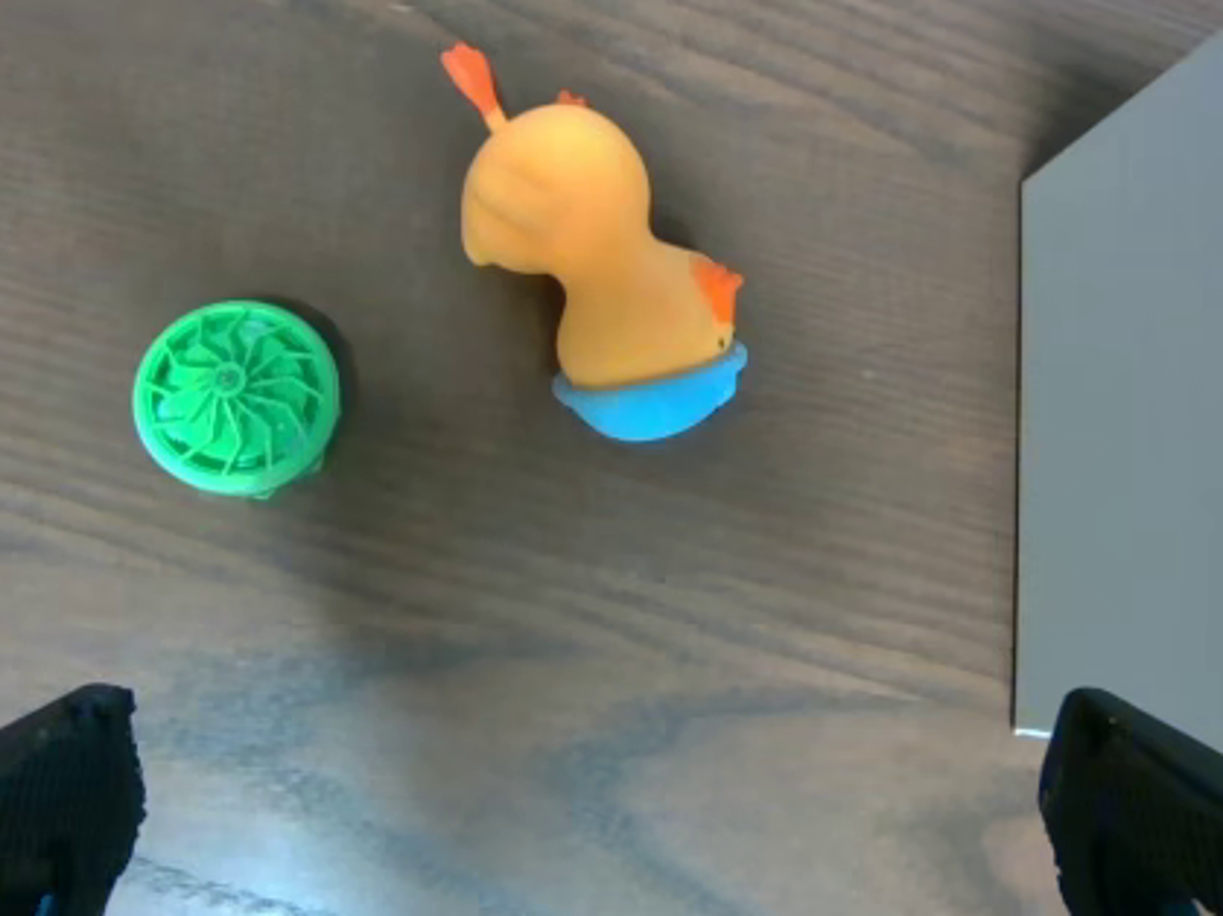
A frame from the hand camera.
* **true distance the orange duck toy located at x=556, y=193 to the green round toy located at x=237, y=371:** 95 mm
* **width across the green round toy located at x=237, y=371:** 50 mm
